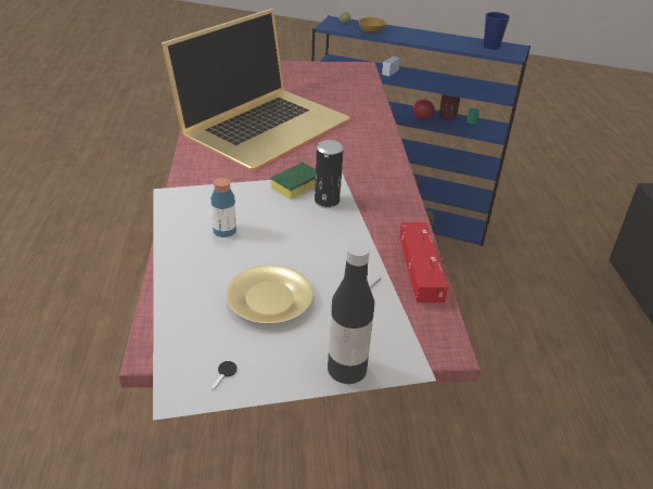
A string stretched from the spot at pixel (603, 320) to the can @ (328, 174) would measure 4.4 ft.
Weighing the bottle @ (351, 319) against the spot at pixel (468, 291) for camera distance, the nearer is the bottle @ (351, 319).
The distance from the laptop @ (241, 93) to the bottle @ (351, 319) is 3.1 ft.
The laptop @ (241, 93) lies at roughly 5.4 ft from the camera.
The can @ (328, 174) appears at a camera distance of 4.2 ft.
